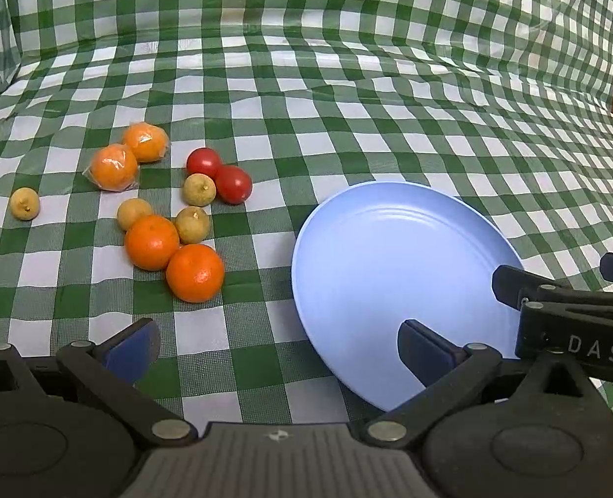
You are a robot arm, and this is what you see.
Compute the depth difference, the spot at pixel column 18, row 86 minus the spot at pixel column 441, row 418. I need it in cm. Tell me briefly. The spot at pixel column 18, row 86 is farther by 26.8 cm.
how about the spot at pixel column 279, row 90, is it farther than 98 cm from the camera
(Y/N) N
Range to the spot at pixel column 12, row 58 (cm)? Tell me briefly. It's about 31.6 cm away.
